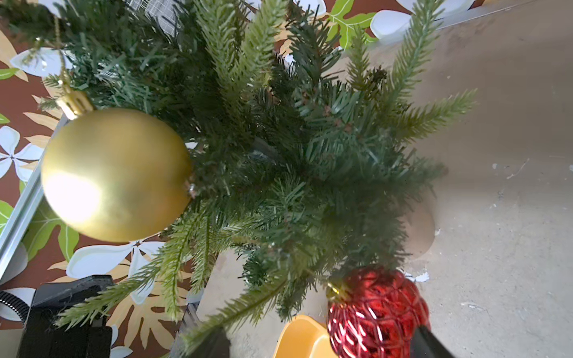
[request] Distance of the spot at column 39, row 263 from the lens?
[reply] 0.64 meters
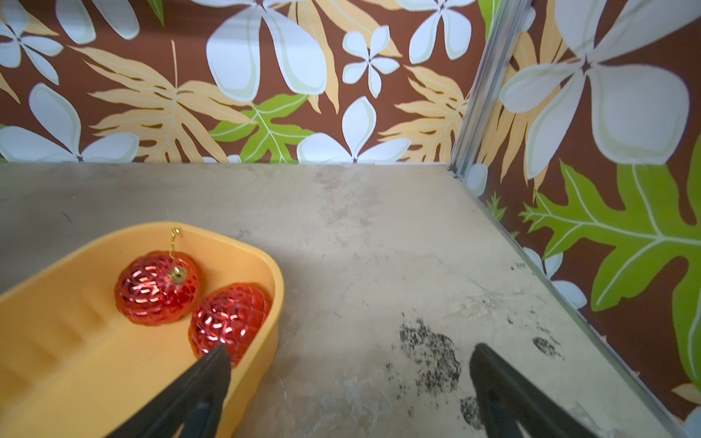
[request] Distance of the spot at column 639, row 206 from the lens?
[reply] 0.24 meters
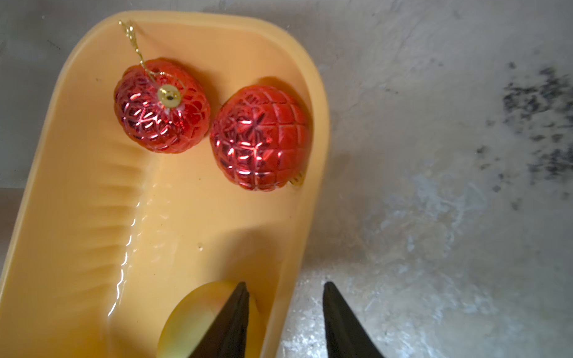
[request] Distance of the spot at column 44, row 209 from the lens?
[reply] 0.13 meters
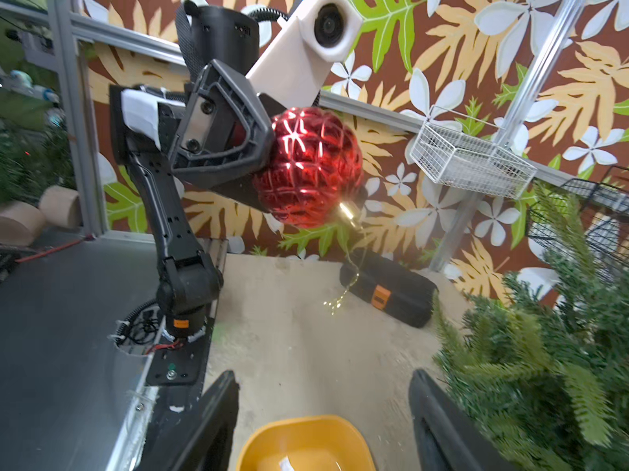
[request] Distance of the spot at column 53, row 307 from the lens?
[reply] 0.47 meters
